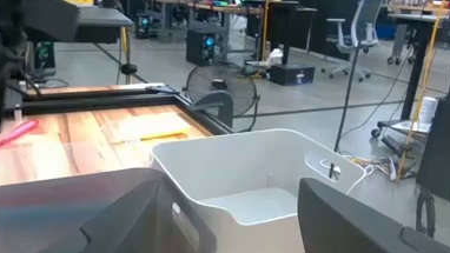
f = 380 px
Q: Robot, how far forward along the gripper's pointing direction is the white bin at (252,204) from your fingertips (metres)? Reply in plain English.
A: Around 0.310 m to go.
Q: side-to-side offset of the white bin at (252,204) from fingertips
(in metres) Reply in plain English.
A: That's 0.059 m right.
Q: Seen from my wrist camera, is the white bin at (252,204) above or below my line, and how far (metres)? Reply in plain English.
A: Just 0.194 m down.
